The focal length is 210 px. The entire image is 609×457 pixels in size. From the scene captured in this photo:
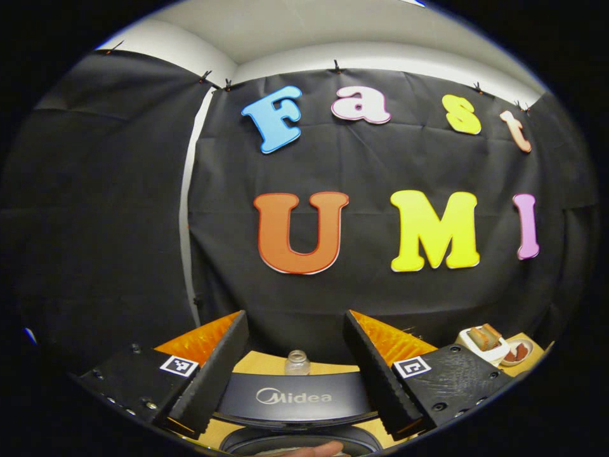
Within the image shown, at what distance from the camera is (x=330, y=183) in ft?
2.075

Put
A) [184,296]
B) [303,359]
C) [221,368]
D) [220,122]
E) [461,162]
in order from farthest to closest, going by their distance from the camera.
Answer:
[220,122]
[184,296]
[461,162]
[303,359]
[221,368]

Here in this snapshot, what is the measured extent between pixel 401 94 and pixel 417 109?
10.6 centimetres

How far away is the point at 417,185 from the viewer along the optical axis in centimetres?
57.3

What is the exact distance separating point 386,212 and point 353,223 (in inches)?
4.43

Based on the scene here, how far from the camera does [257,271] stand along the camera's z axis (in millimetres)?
640

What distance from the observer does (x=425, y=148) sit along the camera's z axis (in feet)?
1.836

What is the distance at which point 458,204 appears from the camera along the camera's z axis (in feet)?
1.733

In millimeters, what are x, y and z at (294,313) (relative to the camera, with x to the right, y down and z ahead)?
(-32, 314, 604)

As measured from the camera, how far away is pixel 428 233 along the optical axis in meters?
0.554

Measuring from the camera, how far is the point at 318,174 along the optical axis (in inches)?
25.30

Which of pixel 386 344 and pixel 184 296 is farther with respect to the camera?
pixel 184 296

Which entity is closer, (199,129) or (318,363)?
(318,363)

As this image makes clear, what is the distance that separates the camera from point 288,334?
600 millimetres

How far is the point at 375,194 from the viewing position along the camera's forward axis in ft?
1.971

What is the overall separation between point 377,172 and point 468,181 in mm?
350

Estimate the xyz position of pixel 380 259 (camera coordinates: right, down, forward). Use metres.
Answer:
(0.232, 0.108, 0.582)

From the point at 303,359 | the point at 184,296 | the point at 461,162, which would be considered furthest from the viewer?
the point at 184,296

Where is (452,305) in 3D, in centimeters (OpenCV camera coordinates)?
(49.6, 29.0, 49.6)

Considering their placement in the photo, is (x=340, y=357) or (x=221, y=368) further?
(x=340, y=357)

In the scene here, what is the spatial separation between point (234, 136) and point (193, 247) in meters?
0.526

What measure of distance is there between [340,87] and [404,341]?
91.4cm

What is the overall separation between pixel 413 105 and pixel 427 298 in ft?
2.624
